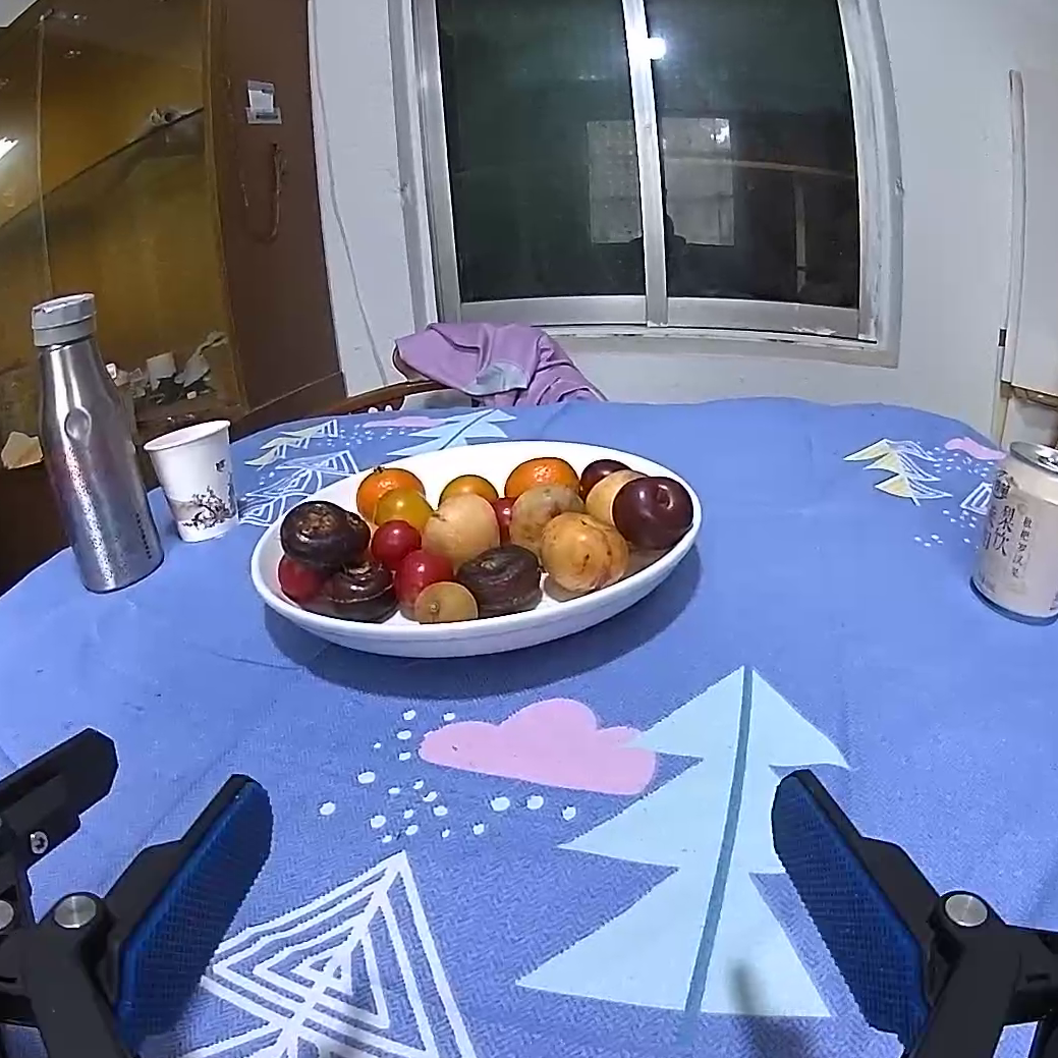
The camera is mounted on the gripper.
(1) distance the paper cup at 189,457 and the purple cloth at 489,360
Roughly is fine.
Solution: Around 0.86 m, point to point.
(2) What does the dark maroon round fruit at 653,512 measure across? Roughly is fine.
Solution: Something like 0.04 m.
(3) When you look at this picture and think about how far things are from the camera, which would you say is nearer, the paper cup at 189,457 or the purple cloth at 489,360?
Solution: That would be the paper cup.
